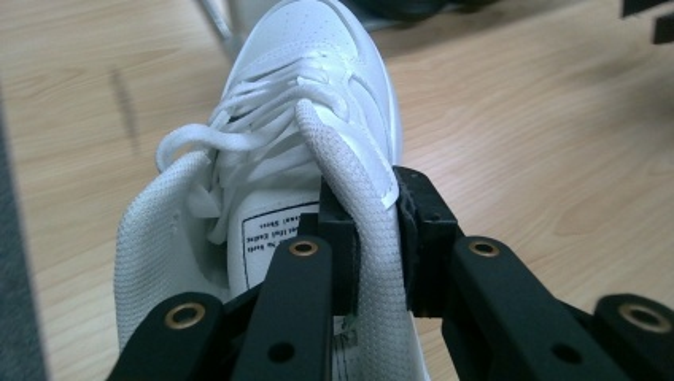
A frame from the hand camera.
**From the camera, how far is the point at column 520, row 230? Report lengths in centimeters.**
Close to 25.5 centimeters.

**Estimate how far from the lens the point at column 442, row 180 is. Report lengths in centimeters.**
Maybe 26.6 centimeters.

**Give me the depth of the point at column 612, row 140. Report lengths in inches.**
Roughly 12.4 inches.

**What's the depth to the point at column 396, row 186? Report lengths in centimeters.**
9.6 centimeters, roughly.

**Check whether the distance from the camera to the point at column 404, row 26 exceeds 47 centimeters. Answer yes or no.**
no

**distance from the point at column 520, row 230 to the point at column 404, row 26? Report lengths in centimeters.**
Around 22.8 centimeters, point to point.

